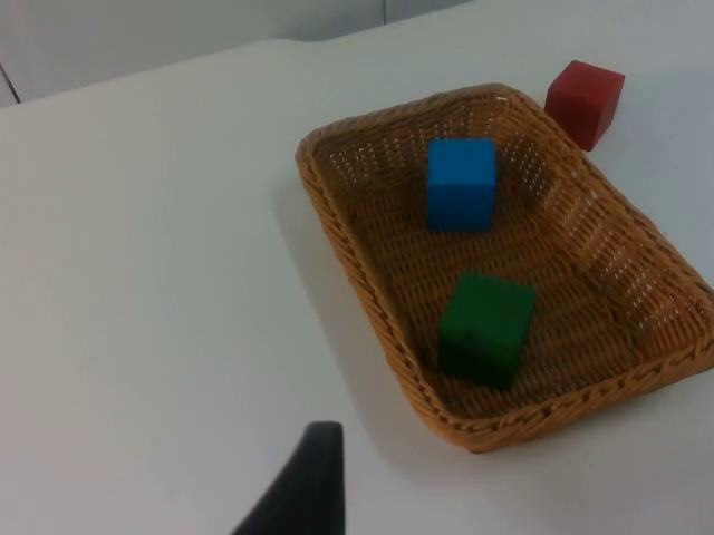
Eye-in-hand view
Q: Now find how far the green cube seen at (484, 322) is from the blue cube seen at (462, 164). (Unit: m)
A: Around 0.146 meters
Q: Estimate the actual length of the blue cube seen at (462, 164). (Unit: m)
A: Around 0.068 meters
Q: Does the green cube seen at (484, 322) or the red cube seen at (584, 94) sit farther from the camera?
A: The red cube
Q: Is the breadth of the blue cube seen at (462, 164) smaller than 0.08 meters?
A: Yes
